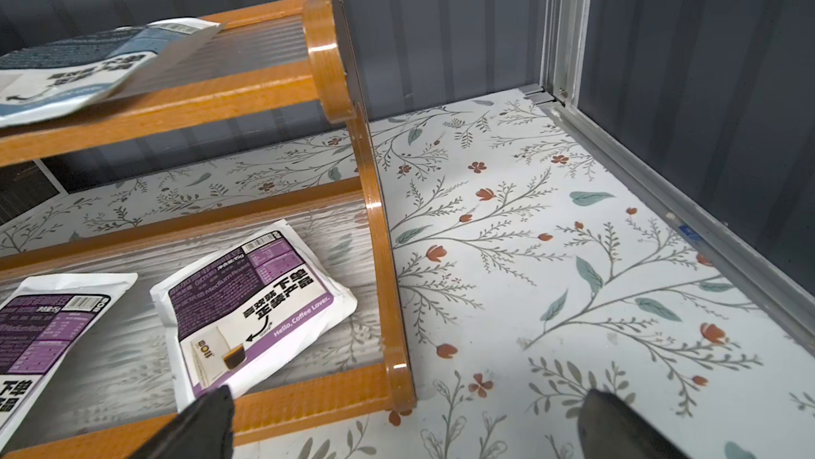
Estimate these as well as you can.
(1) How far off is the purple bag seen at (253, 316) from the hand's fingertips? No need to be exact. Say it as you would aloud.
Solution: fifteen centimetres
